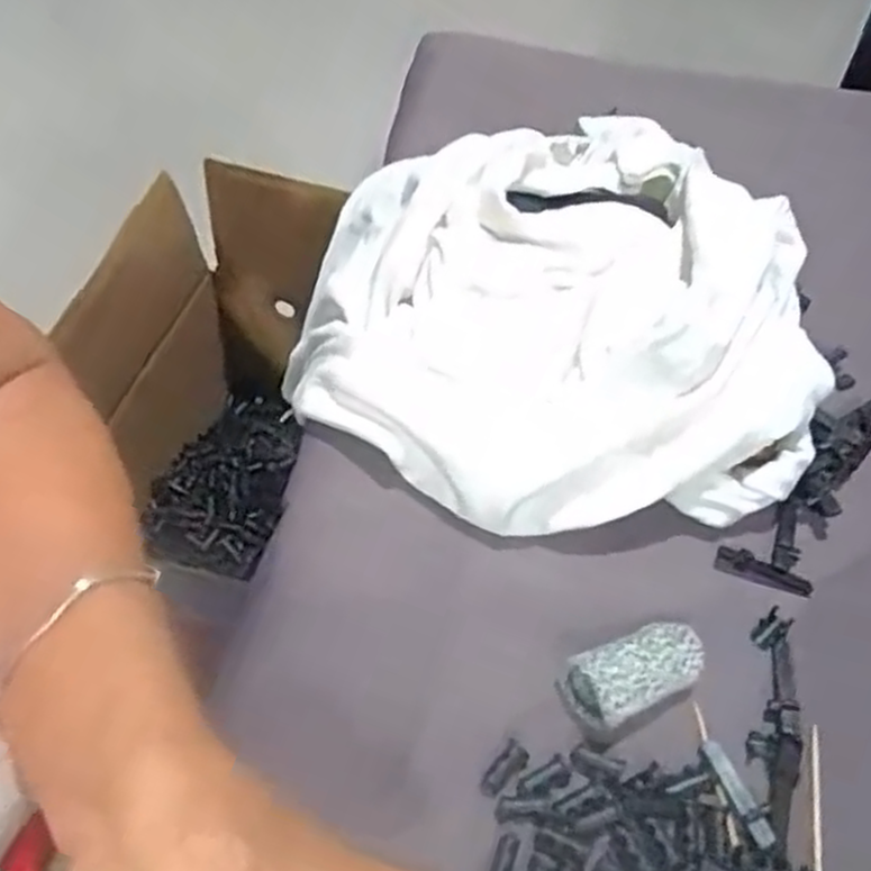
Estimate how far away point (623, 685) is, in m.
0.28
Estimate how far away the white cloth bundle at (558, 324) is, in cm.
35.9
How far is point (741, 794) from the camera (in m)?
0.27
